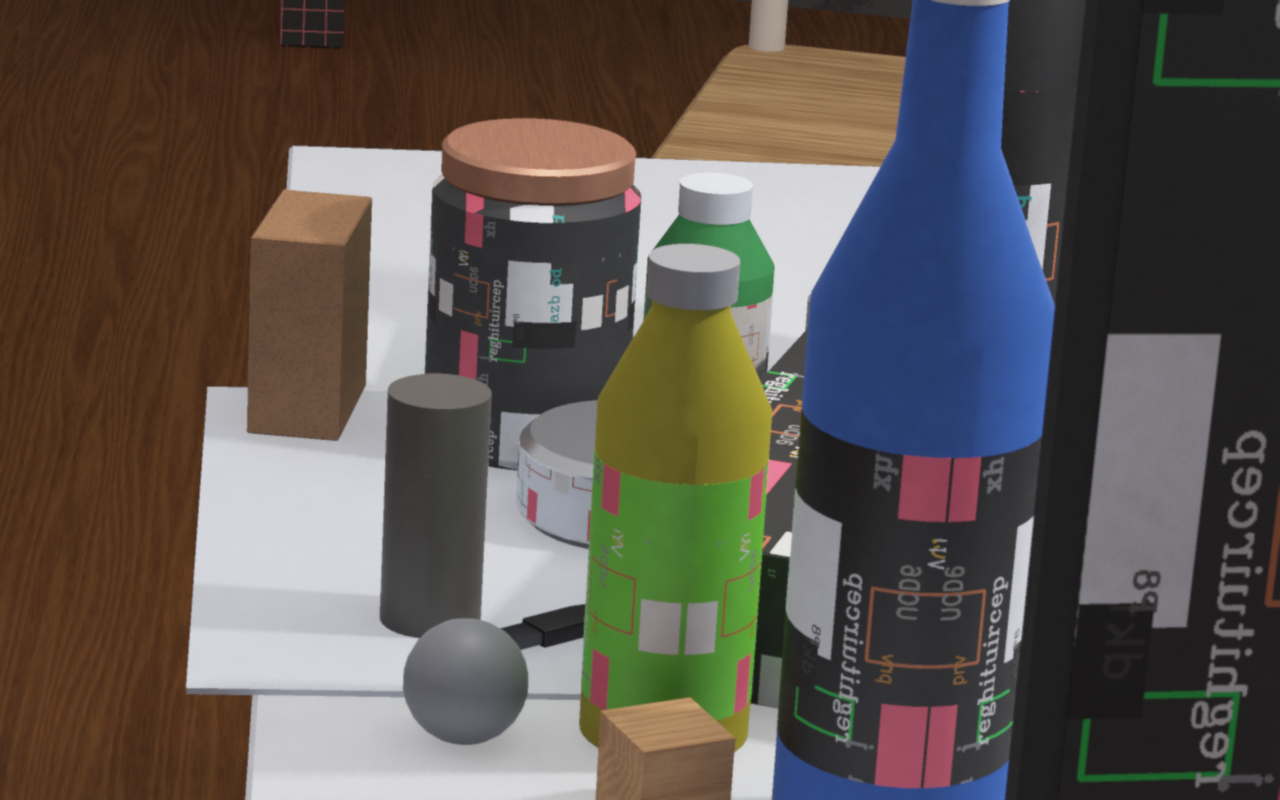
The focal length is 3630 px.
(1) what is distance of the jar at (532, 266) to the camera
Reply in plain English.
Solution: The jar at (532, 266) sits about 144 cm away.
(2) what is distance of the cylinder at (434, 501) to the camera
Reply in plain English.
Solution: The cylinder at (434, 501) sits about 129 cm away.
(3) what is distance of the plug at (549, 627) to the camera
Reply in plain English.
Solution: The plug at (549, 627) sits about 131 cm away.
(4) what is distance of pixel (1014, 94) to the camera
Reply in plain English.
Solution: Pixel (1014, 94) sits about 150 cm away.
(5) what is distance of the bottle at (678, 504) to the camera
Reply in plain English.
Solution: The bottle at (678, 504) sits about 119 cm away.
